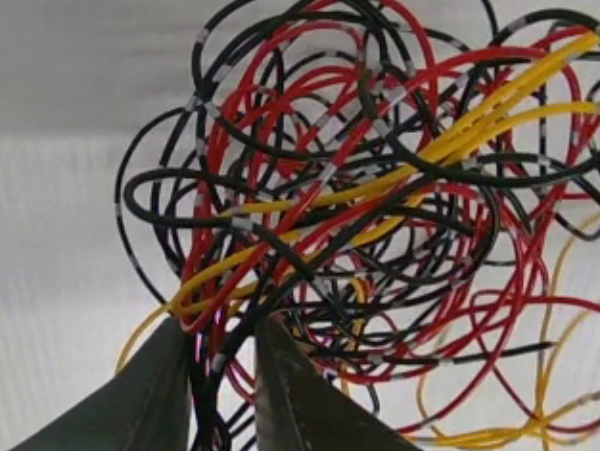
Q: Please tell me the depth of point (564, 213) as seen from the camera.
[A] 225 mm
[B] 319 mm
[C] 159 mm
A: A
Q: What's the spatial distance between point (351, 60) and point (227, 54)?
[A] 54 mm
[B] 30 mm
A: B
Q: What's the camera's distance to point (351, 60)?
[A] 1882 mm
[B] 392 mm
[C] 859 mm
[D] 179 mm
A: D
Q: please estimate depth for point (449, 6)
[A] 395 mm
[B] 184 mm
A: B
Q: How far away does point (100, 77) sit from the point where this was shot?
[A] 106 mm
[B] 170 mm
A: B
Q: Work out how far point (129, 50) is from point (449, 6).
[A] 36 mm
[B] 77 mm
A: B
